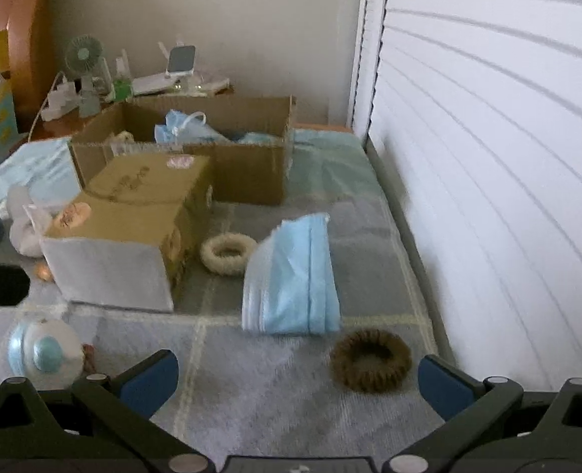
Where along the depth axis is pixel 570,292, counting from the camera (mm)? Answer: Approximately 124 millimeters
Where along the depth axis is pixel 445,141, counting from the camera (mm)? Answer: Approximately 272 millimeters
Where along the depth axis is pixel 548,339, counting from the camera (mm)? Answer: Approximately 134 millimeters
